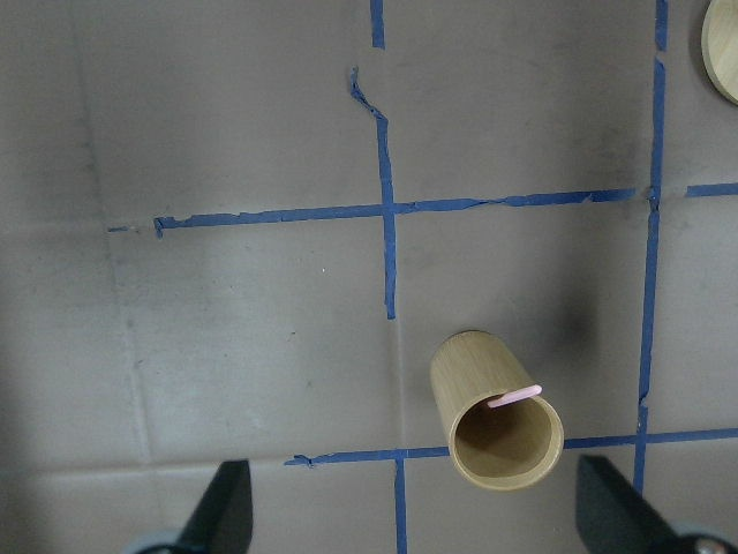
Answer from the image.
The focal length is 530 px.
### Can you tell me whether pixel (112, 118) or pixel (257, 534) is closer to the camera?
Pixel (112, 118).

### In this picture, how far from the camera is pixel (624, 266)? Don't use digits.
Forty-eight centimetres.

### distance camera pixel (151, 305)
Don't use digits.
Forty-nine centimetres.

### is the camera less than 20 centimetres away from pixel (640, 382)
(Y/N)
N.

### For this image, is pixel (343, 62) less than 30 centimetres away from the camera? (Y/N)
N.

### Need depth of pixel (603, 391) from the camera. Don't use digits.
Fifty-one centimetres.

